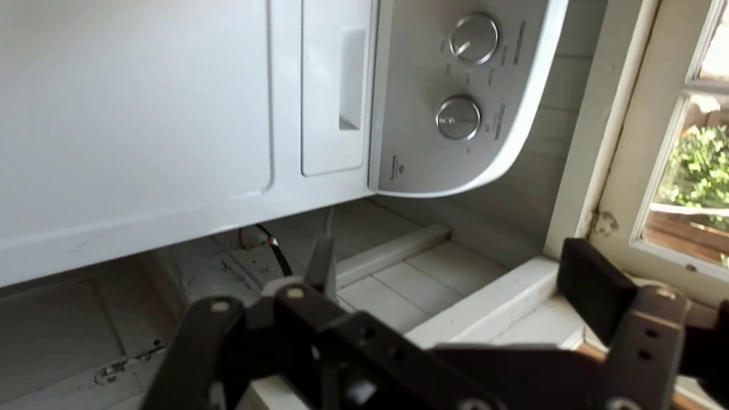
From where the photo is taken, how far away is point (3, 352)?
55.3 cm

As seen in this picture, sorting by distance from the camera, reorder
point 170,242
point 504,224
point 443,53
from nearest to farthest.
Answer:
point 170,242, point 443,53, point 504,224

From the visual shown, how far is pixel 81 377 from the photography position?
52.0cm

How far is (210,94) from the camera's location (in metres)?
0.404

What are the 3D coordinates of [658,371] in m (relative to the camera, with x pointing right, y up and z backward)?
(0.055, -0.031, -0.079)

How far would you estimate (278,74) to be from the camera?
0.442 metres

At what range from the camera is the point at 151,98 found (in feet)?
1.220

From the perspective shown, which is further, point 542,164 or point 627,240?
point 542,164

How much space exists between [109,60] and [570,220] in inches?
24.72

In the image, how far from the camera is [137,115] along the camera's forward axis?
369 millimetres

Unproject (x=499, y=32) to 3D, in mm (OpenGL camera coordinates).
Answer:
(139, 183, -439)

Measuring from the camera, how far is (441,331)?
520mm

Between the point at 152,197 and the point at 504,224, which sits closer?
the point at 152,197

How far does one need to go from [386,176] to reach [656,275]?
431mm

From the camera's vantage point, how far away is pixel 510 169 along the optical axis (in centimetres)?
74.6

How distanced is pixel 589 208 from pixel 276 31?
52.5 cm

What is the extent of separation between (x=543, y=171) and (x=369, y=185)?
321 millimetres

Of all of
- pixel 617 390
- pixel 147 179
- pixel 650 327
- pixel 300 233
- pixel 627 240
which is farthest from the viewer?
pixel 300 233

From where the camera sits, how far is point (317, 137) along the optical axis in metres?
0.498

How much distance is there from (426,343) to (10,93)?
1.504ft

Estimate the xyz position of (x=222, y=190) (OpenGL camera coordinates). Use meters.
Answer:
(-0.153, 0.017, -0.440)

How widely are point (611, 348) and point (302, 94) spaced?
0.430 metres
